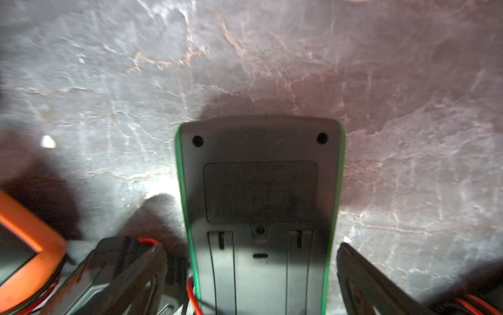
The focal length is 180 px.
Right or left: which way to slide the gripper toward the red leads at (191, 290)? left
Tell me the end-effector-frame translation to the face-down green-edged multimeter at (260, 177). right by 5 mm; up by 37 mm; forward by 13 mm
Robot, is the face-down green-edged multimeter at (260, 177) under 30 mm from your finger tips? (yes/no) no
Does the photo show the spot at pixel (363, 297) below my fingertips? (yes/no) yes
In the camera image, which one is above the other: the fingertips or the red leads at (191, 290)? the fingertips
